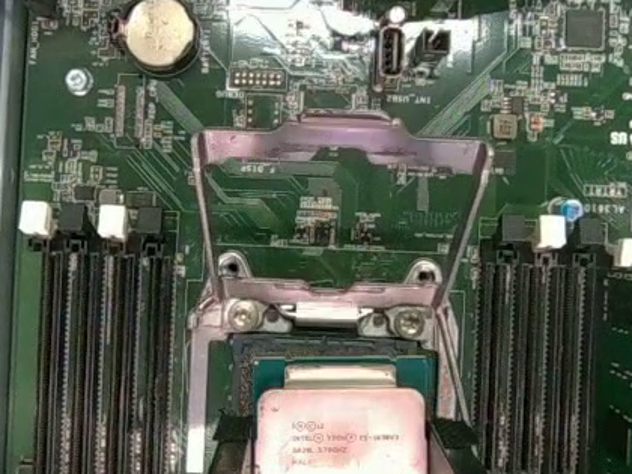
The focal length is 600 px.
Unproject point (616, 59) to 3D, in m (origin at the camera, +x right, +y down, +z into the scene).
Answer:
(0.088, -0.052, 0.173)

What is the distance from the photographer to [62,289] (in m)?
0.169

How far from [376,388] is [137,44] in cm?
11.5

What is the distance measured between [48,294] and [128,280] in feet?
0.076

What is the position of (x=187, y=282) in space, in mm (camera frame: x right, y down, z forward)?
(-37, 13, 172)

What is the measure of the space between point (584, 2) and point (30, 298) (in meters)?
0.183

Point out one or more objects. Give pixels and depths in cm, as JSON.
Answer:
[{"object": "open socket", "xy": [274, 349], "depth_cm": 15.8}, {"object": "cpu", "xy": [339, 473], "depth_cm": 15.3}]

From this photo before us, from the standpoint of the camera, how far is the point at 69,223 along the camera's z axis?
6.07 inches

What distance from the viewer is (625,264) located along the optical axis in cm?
15.6

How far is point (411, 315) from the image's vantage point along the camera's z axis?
171 millimetres

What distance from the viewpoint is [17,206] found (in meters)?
0.171

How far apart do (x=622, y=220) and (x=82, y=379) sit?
16.3cm

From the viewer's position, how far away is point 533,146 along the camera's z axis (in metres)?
0.173

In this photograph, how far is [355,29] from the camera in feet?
0.564

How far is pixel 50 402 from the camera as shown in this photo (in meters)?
0.170
